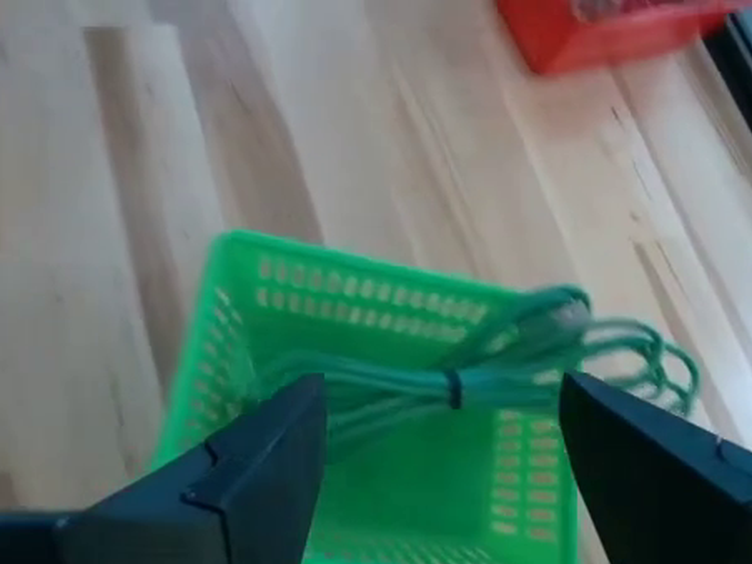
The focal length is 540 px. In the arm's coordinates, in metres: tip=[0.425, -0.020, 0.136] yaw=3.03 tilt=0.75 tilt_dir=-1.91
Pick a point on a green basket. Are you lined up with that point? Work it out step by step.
Green basket: pixel (356, 435)
Going straight down, the gripper lands at: (369, 446)
Offset right in the image ~ -0.006 m
Offset up in the image ~ 0.003 m
Image right, in the arm's axes = (cos(yaw), sin(yaw)) = (cos(3.03), sin(3.03)) = (-0.994, 0.111)
Image up, in the arm's axes = (-sin(yaw), cos(yaw)) = (-0.111, -0.994)
Move = offset right * image right + offset up * image up = -0.006 * (-0.994, 0.111) + 0.003 * (-0.111, -0.994) = (0.006, -0.004) m
New position = tip + move = (0.425, -0.020) + (0.006, -0.004) = (0.431, -0.024) m
Length of the move = sqrt(0.006**2 + (-0.004)**2) = 0.007 m
Lined up (within 0.02 m)? 0.007 < 0.02, so yes
